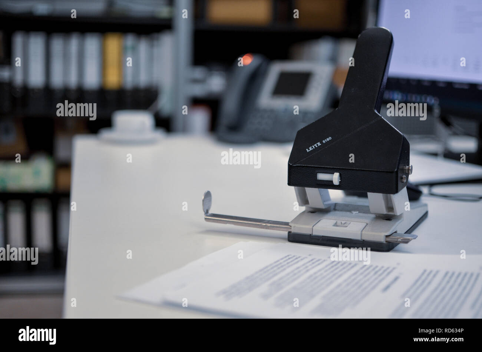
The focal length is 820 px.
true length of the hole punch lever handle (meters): 0.103
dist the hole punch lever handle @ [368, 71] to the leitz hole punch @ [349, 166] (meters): 0.116
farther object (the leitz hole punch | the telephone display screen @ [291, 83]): telephone display screen
